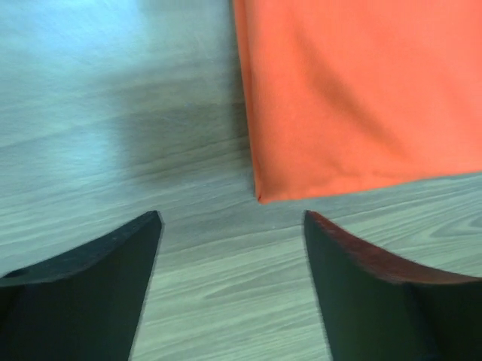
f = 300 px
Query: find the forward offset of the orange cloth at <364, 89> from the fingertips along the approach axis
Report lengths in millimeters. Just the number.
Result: 42
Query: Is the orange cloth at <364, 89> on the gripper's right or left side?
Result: right
